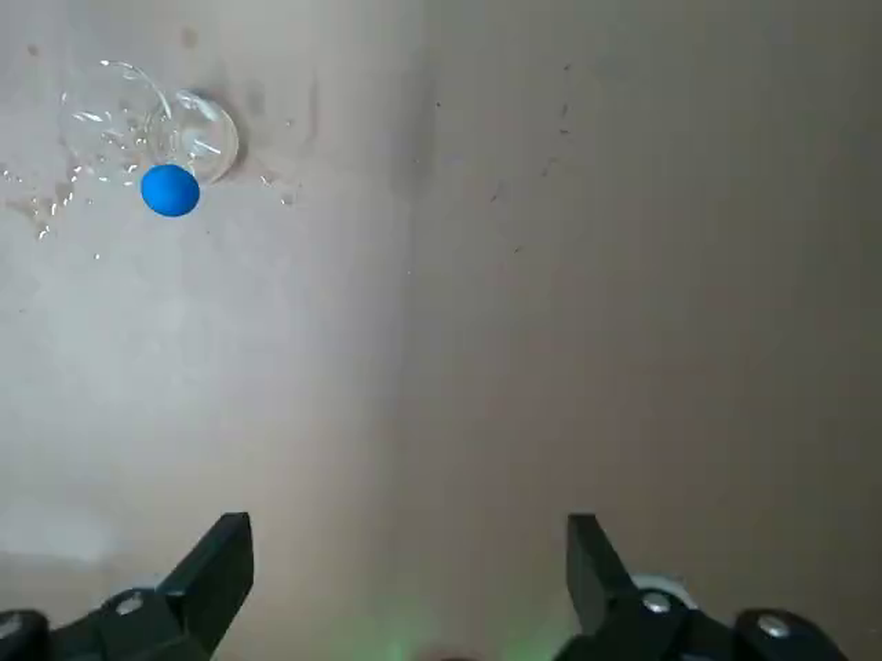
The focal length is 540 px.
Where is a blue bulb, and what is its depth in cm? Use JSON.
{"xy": [170, 189], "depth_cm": 33.4}
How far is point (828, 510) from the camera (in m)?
0.56
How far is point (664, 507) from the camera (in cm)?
57.7
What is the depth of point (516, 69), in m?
0.49
